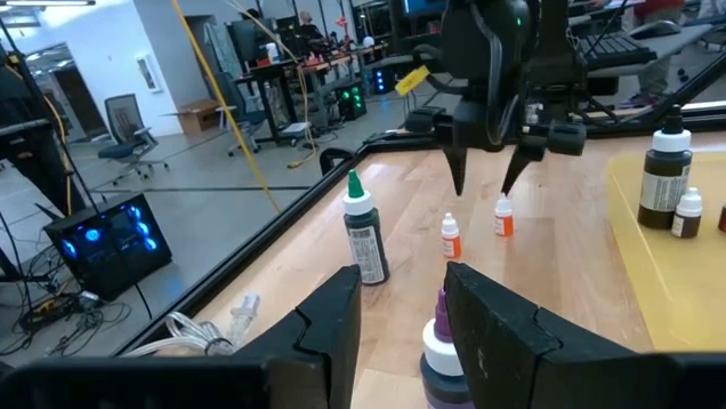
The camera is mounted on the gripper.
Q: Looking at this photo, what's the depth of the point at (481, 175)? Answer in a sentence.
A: The depth is 0.587 m.
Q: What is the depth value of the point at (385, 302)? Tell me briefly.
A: Depth: 0.359 m.
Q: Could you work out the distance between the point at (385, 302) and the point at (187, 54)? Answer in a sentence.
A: I'd say 6.015 m.
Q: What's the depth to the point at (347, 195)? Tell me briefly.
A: About 0.364 m.
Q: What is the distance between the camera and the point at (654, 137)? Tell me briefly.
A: 0.359 m or so.
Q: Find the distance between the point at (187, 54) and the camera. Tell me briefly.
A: 5.321 m.
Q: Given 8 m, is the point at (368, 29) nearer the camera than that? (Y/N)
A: Y
